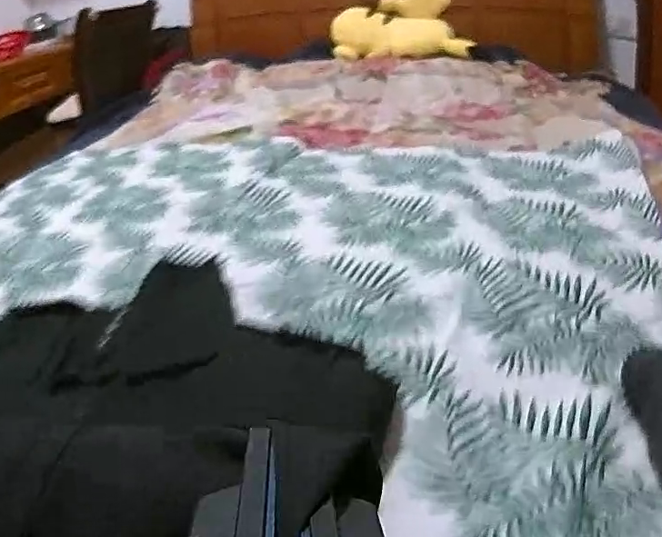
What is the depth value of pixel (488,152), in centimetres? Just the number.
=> 93
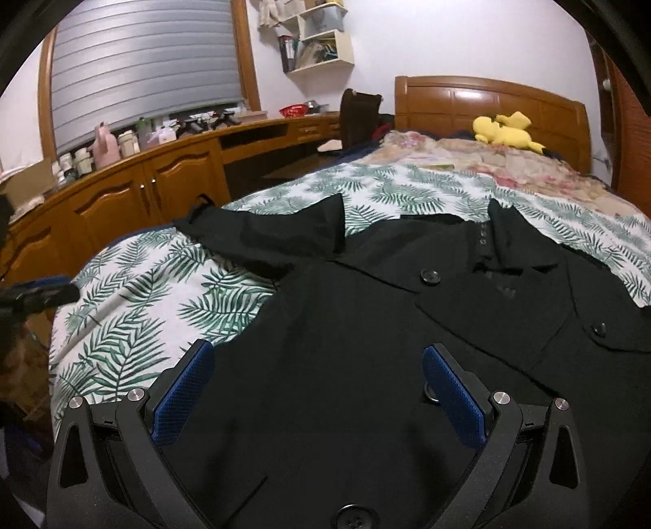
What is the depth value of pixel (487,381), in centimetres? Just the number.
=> 14
